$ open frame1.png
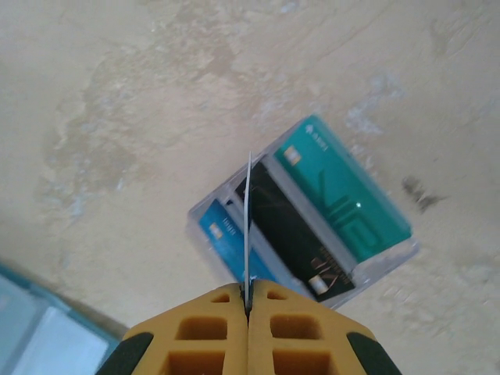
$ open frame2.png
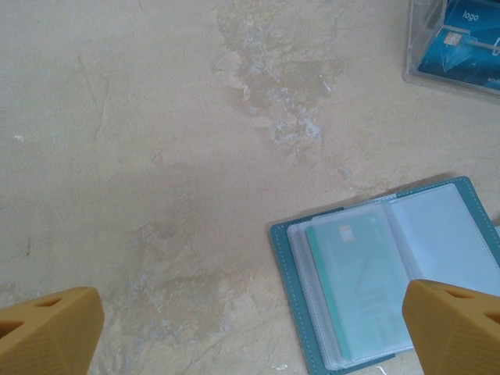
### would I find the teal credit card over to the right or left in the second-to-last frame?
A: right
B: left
A

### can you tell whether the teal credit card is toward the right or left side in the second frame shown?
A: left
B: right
B

